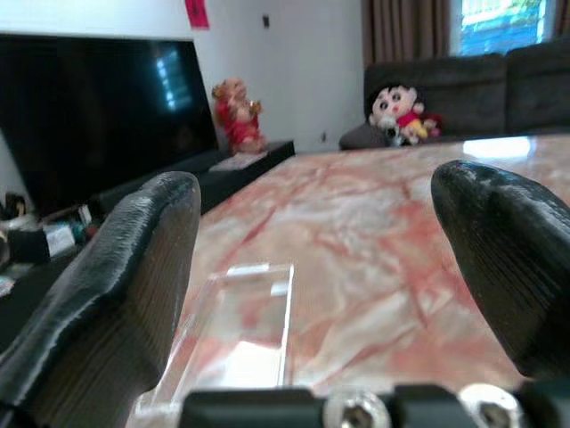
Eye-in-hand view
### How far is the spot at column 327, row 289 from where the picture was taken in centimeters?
about 37.4 centimeters

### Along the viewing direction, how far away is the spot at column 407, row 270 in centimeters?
about 38.1 centimeters

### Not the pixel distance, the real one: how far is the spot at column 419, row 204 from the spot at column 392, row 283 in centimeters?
about 21.7 centimeters

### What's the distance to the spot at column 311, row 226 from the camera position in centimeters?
about 53.5 centimeters

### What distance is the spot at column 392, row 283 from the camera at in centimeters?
about 36.3 centimeters

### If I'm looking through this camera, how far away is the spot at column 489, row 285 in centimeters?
about 7.6 centimeters

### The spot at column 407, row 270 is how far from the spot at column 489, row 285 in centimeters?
about 32.1 centimeters

